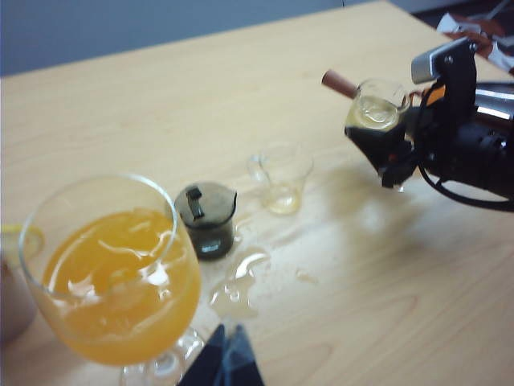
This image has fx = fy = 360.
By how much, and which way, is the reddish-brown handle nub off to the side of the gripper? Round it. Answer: right 9 centimeters
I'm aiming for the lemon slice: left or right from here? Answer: left
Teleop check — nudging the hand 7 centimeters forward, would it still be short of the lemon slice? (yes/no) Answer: yes
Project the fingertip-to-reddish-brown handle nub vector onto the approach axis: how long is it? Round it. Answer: 38 centimeters
